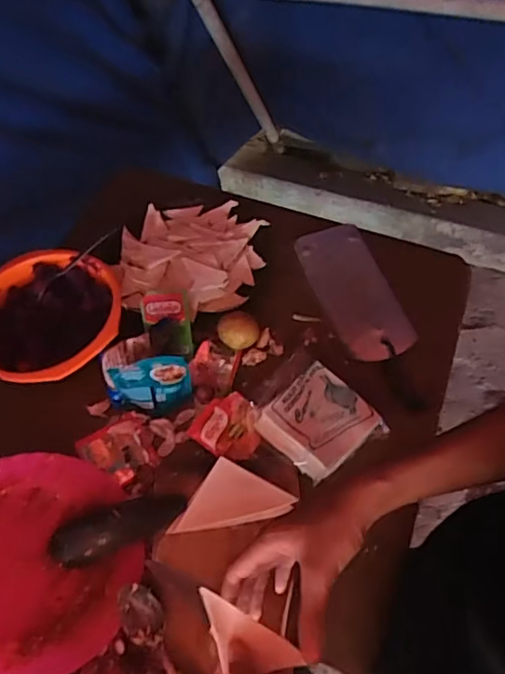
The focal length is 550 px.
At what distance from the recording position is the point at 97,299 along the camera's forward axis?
0.774m

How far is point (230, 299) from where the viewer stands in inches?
31.00

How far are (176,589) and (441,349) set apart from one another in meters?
0.441

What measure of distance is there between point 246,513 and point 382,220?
1.368 metres

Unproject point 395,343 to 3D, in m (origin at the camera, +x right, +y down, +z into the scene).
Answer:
(0.195, 0.009, 0.750)

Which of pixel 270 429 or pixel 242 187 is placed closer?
pixel 270 429

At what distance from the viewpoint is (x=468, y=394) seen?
1.555m

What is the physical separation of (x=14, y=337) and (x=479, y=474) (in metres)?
0.608

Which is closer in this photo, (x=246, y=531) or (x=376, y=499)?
(x=376, y=499)

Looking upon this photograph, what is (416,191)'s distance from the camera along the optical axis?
177.4cm

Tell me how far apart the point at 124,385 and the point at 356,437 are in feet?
0.932

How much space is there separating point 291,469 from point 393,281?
1.073 ft

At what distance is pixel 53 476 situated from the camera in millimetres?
636

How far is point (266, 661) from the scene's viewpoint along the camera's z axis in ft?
1.415

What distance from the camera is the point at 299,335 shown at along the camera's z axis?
0.765 meters

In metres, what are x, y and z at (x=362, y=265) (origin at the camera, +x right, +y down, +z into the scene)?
(0.166, -0.108, 0.824)

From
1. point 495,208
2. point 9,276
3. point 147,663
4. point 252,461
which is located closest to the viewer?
point 147,663

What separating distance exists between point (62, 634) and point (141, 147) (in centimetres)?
104.2

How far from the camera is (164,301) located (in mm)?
738

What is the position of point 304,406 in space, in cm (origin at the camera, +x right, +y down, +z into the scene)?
(6.2, 8.4, 66.7)

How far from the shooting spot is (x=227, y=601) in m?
0.460

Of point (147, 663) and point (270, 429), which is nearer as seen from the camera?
point (147, 663)

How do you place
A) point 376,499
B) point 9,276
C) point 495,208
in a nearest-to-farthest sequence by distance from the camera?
1. point 376,499
2. point 9,276
3. point 495,208
